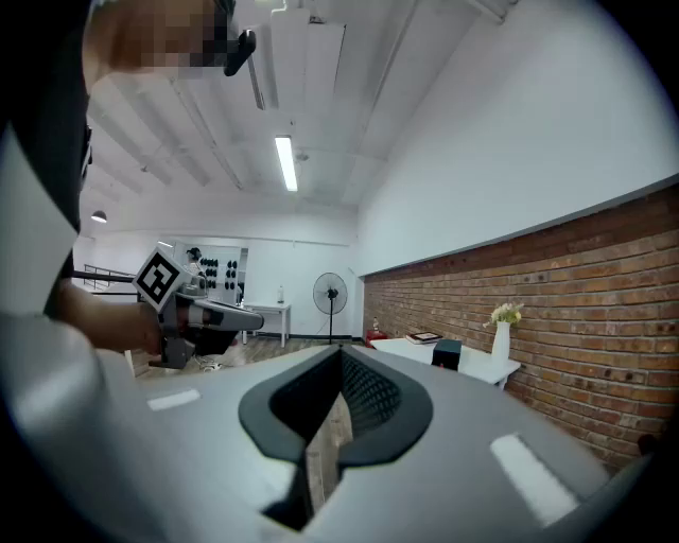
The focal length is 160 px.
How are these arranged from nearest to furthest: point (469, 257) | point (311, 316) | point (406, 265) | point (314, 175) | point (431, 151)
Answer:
point (469, 257), point (431, 151), point (406, 265), point (314, 175), point (311, 316)

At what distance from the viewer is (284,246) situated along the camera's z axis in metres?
3.399

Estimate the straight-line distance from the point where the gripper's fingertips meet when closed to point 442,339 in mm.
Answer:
1131

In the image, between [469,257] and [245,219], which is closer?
[469,257]

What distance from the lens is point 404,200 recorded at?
65.30 inches

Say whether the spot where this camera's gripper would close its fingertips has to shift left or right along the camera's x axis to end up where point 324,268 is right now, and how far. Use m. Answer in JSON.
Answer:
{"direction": "left", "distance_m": 0.412}

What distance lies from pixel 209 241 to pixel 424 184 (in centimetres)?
443.7

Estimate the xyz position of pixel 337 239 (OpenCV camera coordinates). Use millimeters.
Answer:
(-123, -627, 3560)

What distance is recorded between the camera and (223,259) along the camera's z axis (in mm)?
3182

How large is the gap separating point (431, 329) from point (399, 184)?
1.657 metres

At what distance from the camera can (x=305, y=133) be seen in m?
1.886

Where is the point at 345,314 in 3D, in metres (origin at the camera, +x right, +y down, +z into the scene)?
(0.043, 1.031, 3.361)

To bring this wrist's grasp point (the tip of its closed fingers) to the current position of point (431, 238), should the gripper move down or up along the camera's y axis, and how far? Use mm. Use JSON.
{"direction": "up", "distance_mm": 294}

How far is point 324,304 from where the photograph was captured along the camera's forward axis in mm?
3053

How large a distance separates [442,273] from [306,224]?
3.020 meters

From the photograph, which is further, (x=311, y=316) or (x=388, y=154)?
(x=311, y=316)

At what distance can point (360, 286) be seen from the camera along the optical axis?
3.459 m

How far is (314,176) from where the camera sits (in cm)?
284.2

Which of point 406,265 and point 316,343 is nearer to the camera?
point 406,265

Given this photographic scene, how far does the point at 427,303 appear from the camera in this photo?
1415mm

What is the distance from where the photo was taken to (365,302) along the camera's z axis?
3.257 m

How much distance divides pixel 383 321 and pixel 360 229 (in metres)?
1.997

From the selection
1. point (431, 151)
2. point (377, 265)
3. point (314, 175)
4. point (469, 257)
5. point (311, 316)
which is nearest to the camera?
point (469, 257)

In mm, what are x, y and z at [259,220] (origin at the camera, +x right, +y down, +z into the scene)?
(-1957, -1092, 3390)

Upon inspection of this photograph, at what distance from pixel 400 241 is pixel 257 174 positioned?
3.223 metres

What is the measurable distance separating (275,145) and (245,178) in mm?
1382

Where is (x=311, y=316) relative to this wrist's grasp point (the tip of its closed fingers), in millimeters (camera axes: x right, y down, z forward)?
(-674, 1007, 3167)
